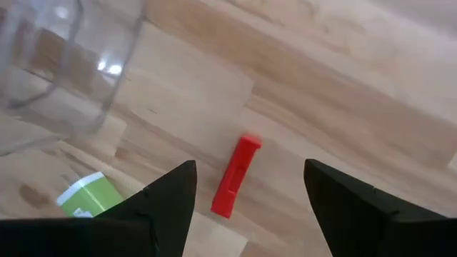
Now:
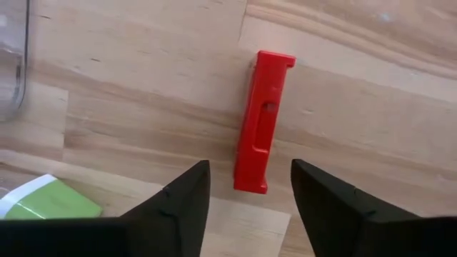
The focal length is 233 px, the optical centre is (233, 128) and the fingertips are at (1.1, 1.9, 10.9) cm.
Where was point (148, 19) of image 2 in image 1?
[189, 95]
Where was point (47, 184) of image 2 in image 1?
[99, 178]
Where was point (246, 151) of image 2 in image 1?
[223, 189]
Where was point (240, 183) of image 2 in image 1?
[215, 208]
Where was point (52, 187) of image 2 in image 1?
[102, 181]
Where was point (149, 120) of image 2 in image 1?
[171, 153]
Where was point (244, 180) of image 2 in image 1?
[218, 207]
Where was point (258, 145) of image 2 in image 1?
[230, 188]
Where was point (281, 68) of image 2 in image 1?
[252, 148]
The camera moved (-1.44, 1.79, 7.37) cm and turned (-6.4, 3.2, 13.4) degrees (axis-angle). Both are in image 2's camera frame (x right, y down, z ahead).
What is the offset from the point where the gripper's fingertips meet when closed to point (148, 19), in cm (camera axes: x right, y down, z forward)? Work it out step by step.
Match in image 1: (189, 95)
Lens distortion: small
With the camera's turn undone = (189, 95) rotated by (6.4, -3.2, -13.4) degrees = (165, 81)
Disparity in y = 81 − 19 = 62 px
Pixels from centre = 81 − 128 = -47 px
Depth = (focal length × move down − pixels from centre × move ahead) ÷ disparity = (233 × 1.79 − (-47) × 7.37) ÷ 62 = (417.07 − (-346.39)) ÷ 62 = 763.46 ÷ 62 = 12.3 cm
Right of the camera = (x − centre x) × depth ÷ focal length = (148 − 233) × 12.3 ÷ 233 = -4.5 cm
Down from the camera = (y − centre y) × depth ÷ focal length = (19 − 128) × 12.3 ÷ 233 = -5.8 cm
Offset = (right, down, depth) − fingertips = (-4.5, -5.8, 12.3) − (1.1, 1.9, 10.9) = (-5.6, -7.7, 1.4) cm
Between the fingers? no
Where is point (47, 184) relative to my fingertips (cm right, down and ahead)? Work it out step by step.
Match in image 1: (99, 178)
Lens distortion: small
With the camera's turn undone = (99, 178) rotated by (6.4, -3.2, -13.4) degrees = (97, 184)
Disparity in x = 97 − 47 = 50 px
Pixels from centre = 97 − 233 = -136 px
Depth = (focal length × move right − pixels from centre × move ahead) ÷ disparity = (233 × (-1.44) − (-136) × 7.37) ÷ 50 = (-335.52 − (-1002.32)) ÷ 50 = 666.8 ÷ 50 = 13.3 cm
Right of the camera ≈ -10.8 cm
Down from the camera ≈ 3.2 cm
Offset = (right, down, depth) − fingertips = (-10.8, 3.2, 13.3) − (1.1, 1.9, 10.9) = (-11.9, 1.3, 2.4) cm
Between the fingers? no
